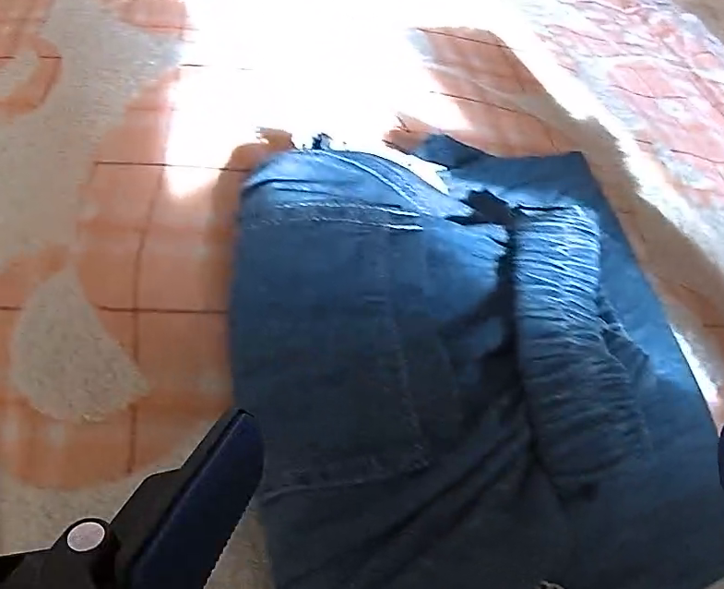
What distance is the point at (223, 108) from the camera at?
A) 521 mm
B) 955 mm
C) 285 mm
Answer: C
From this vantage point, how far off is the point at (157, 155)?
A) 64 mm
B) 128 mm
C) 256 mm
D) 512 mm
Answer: C
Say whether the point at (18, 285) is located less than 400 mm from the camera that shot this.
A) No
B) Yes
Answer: B
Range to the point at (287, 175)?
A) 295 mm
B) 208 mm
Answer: B
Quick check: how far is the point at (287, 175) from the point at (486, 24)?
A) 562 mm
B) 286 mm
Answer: B
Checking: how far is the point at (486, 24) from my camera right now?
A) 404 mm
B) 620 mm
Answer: A
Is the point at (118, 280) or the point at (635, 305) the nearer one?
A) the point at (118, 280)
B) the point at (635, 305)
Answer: A
